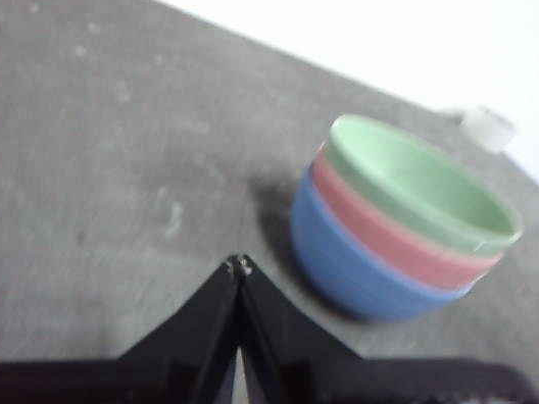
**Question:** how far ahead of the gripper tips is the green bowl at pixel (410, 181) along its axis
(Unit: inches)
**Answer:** 11 in from the fingertips.

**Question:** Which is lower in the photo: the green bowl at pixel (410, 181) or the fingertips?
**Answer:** In the photo, the fingertips appear lower than the green bowl at pixel (410, 181).

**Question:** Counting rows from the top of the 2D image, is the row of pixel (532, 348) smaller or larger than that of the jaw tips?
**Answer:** The row number is larger for pixel (532, 348).

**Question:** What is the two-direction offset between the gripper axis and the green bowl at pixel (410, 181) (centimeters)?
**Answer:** To center the green bowl at pixel (410, 181) on the tool axis, the gripper moves 16 cm right and 8 cm down.

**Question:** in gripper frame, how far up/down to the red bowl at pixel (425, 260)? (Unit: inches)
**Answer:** The gripper's vertical error to the red bowl at pixel (425, 260), expressed in its own frame, is 3 in down.

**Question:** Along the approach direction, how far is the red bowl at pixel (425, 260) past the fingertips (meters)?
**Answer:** The red bowl at pixel (425, 260) is 0.14 m ahead.

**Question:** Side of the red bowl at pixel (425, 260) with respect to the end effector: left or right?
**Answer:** My answer: right.

